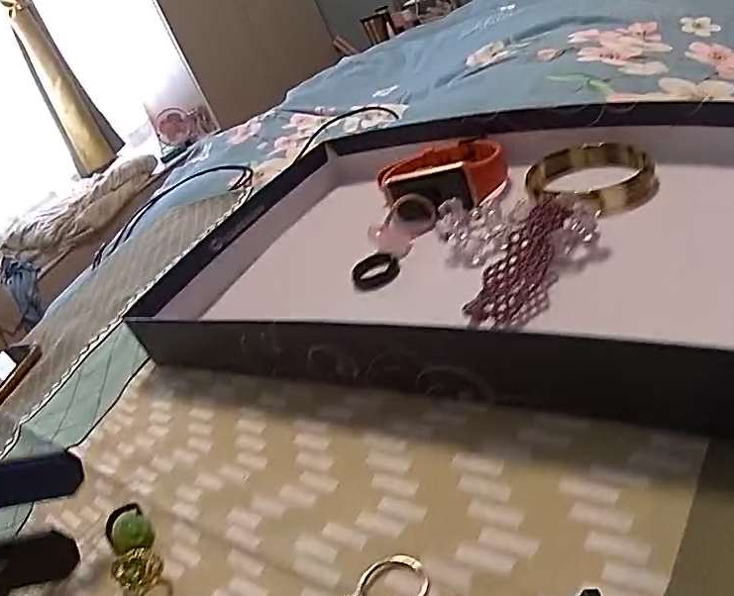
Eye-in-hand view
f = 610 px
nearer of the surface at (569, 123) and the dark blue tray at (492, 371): the dark blue tray at (492, 371)
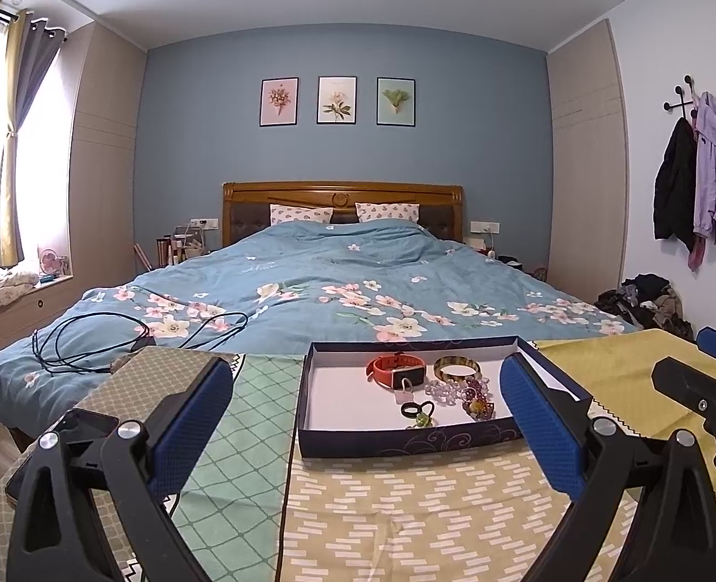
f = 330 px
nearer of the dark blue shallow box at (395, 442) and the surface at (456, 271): the dark blue shallow box at (395, 442)
